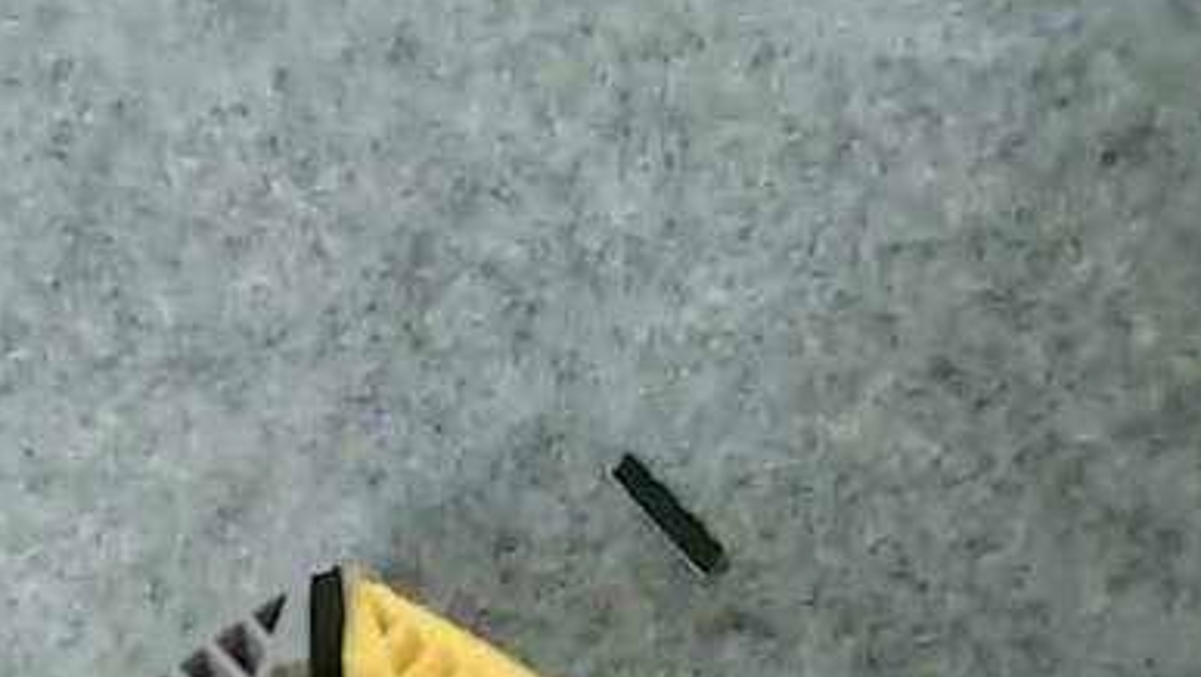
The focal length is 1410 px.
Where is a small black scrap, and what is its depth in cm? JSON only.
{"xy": [668, 513], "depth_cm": 13.1}
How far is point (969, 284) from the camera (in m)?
0.132
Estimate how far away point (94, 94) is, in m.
0.139
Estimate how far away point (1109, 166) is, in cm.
13.2
